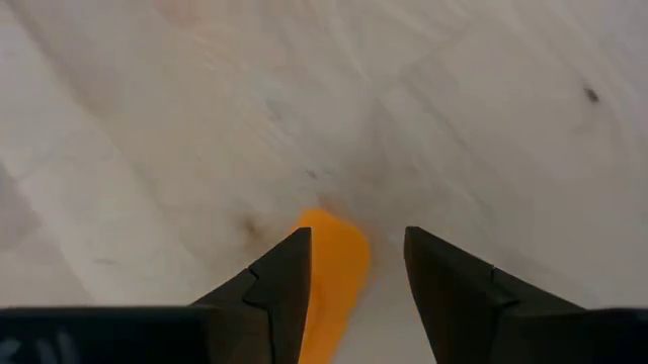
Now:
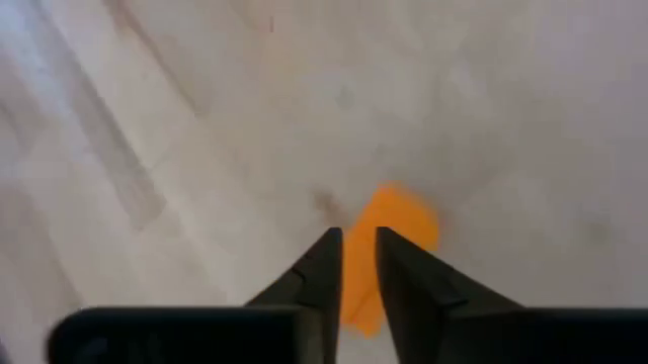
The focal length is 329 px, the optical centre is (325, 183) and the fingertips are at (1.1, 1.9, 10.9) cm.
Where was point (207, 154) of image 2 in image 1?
[102, 163]
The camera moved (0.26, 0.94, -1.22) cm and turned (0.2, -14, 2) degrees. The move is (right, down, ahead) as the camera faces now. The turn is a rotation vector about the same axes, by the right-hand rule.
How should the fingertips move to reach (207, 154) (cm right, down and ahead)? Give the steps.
Match in image 1: (102, 163)
Lens distortion: small
With the camera's turn undone = (102, 163) rotated by (-0.2, 14, -2) degrees = (204, 172)
Disparity in y = 172 - 154 = 18 px
Pixels from centre = 172 - 183 = -11 px
Depth = (focal length * move down - pixels from centre * move ahead) / disparity = (329 * 0.94 - (-11) * (-1.22)) / 18 = (309.26 - 13.42) / 18 = 295.84 / 18 = 16.4 cm
Right of the camera = (x - centre x) * depth / focal length = (207 - 325) * 16.4 / 329 = -5.9 cm
Down from the camera = (y - centre y) * depth / focal length = (154 - 183) * 16.4 / 329 = -1.4 cm
Offset = (right, down, depth) - fingertips = (-5.9, -1.4, 16.4) - (1.1, 1.9, 10.9) = (-7.0, -3.3, 5.5) cm
Would the fingertips close on that exact spot? no
